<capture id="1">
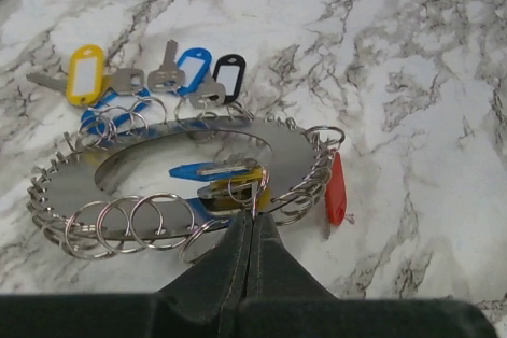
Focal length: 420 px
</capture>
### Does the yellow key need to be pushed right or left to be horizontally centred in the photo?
right

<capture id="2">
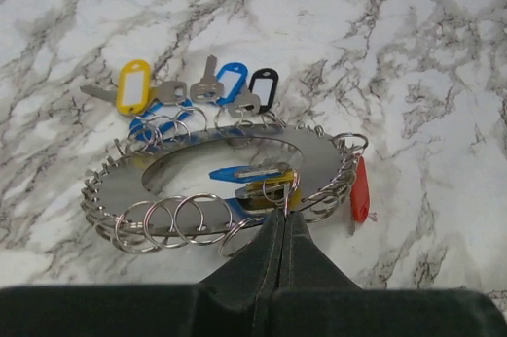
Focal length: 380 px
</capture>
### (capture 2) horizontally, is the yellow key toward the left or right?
left

